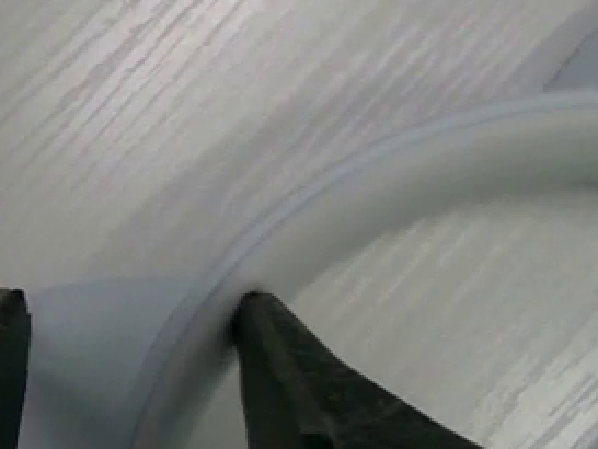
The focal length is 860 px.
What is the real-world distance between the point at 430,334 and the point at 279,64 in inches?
2.32

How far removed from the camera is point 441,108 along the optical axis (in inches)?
6.66

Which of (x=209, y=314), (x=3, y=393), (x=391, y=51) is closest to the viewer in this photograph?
(x=3, y=393)

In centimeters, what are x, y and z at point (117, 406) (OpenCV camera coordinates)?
(-3.3, 3.3, 15.2)

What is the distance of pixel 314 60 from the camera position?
165mm

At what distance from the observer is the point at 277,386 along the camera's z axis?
10.7 centimetres

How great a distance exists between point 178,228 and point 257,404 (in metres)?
0.04

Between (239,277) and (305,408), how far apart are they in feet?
0.18

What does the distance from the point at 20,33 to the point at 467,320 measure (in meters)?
0.10

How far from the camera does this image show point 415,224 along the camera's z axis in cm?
16.6

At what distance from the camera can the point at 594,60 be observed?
6.83 inches

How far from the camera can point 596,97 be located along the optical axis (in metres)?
0.15

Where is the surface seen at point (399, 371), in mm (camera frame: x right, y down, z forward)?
(19, 28, 169)

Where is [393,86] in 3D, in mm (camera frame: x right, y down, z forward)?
(17, -26, 167)

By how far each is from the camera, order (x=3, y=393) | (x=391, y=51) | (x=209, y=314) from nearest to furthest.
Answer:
(x=3, y=393)
(x=209, y=314)
(x=391, y=51)

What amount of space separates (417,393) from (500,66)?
0.211 feet

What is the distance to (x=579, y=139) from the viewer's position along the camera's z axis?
6.08 inches

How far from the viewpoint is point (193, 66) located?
6.34 inches

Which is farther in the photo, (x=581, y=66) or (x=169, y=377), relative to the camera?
(x=581, y=66)

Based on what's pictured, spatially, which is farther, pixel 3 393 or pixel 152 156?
pixel 152 156

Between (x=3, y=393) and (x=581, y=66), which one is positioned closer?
(x=3, y=393)

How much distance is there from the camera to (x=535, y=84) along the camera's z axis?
17.2 cm

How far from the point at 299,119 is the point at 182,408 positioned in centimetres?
5.8
